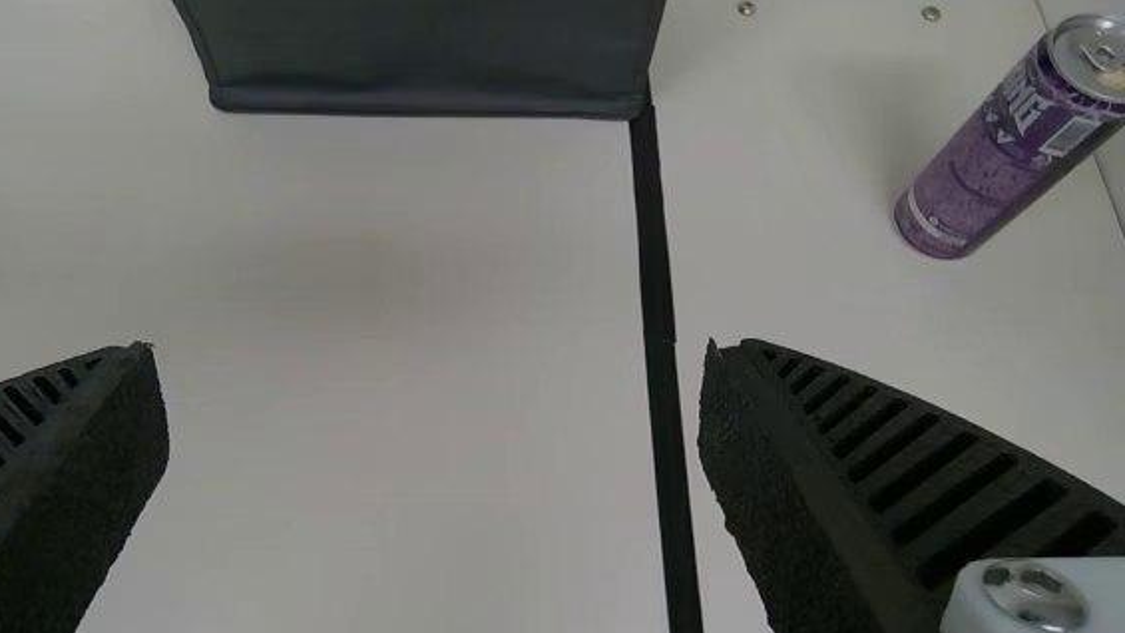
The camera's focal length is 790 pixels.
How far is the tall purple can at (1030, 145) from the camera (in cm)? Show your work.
Physical size ≈ 5.3 cm
Edge pixels: (986, 102), (1060, 175)
Apparent size = √((1060 - 986)² + (175 - 102)²) = 104 px
Distance = focal length × physical size / apparent size = 790 × 5.3 / 104 = 40.3 cm
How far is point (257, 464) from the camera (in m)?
0.438
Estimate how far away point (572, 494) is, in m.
0.433
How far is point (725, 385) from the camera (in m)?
0.104
